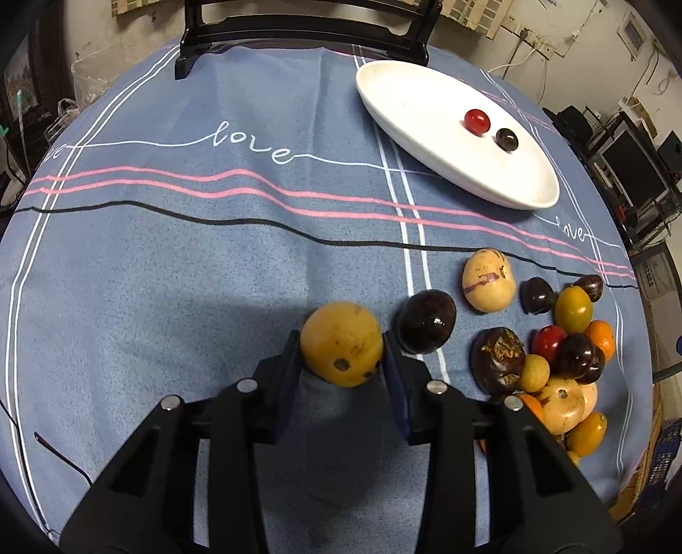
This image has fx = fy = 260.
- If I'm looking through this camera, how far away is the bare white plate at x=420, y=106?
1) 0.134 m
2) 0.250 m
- 2)
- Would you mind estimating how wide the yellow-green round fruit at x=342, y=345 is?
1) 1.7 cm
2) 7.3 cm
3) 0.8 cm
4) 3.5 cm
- 4)
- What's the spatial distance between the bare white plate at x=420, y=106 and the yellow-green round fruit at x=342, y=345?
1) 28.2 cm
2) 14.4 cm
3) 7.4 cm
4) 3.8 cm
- 1)
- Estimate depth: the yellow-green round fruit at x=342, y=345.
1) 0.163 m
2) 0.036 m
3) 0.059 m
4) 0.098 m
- 4)
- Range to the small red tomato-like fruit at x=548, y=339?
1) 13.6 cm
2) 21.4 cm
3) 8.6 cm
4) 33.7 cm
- 1)
